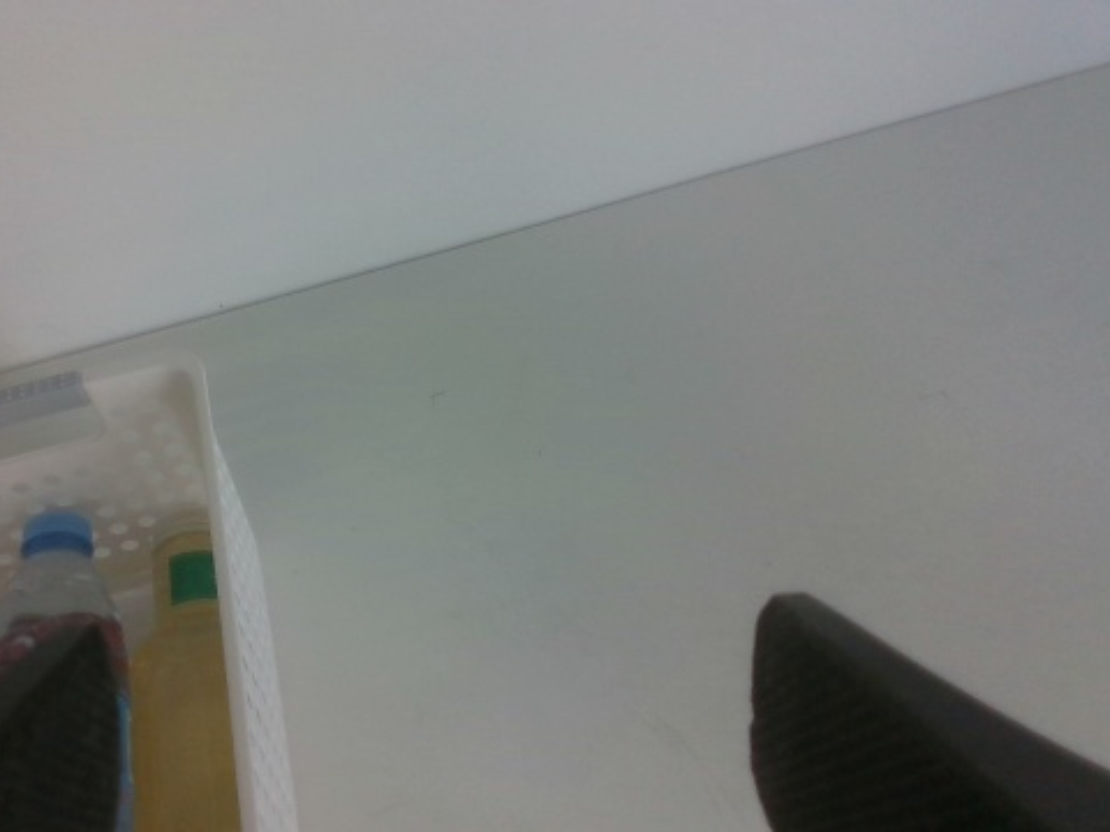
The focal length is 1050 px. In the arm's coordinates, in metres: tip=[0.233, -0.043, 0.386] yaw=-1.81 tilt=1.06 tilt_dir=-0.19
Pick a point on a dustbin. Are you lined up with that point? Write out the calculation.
Dustbin: at (239, 602)
Where the gripper would land if lowered straight down: below the picture
Offset right in the picture ≈ -0.102 m
Offset up in the picture ≈ 0.160 m
Picture right, in the arm's axes = (cos(yaw), sin(yaw)) = (cos(-1.81), sin(-1.81)) = (-0.237, -0.972)
Picture up, in the arm's axes = (-sin(yaw), cos(yaw)) = (0.972, -0.237)
Move = offset right * picture right + offset up * picture up = -0.102 * (-0.237, -0.972) + 0.160 * (0.972, -0.237) = (0.180, 0.061) m
Target = tip + move = (0.233, -0.043) + (0.180, 0.061) = (0.413, 0.018) m
Length of the move = sqrt(0.180^2 + 0.061^2) = 0.190 m
Lined up (within 0.02 m)? 0.190 >= 0.02, so no
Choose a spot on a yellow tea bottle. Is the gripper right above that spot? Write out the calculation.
Yellow tea bottle: at (186, 671)
Where the gripper would land if lowered straight down: below the picture
Offset right in the picture ≈ -0.143 m
Offset up in the picture ≈ 0.165 m
Picture right, in the arm's axes = (cos(yaw), sin(yaw)) = (cos(-1.81), sin(-1.81)) = (-0.237, -0.972)
Picture up, in the arm's axes = (-sin(yaw), cos(yaw)) = (0.972, -0.237)
Move = offset right * picture right + offset up * picture up = -0.143 * (-0.237, -0.972) + 0.165 * (0.972, -0.237) = (0.194, 0.100) m
Target = tip + move = (0.233, -0.043) + (0.194, 0.100) = (0.427, 0.057) m
Length of the move = sqrt(0.194^2 + 0.100^2) = 0.218 m
Lined up (within 0.02 m)? 0.218 >= 0.02, so no
